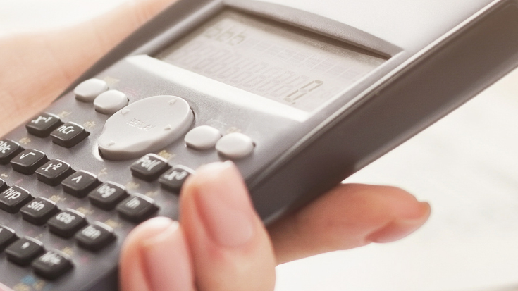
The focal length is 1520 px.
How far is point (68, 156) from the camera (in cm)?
30.9
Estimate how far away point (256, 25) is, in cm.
33.2
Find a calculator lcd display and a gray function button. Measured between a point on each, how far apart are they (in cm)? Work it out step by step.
Calculator lcd display: pixel (270, 58), depth ≈ 31.7 cm
Gray function button: pixel (144, 127), depth ≈ 30.5 cm
Difference across the image ≈ 3.1 cm
Depth difference = 31.7 - 30.5 = 1.2 cm
Distance = √(difference across the image² + depth difference²) = √(3.1² + 1.2²) = 3.3 cm
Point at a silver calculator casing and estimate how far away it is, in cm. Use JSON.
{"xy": [280, 167], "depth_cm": 27.8}
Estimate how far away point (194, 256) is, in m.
0.265
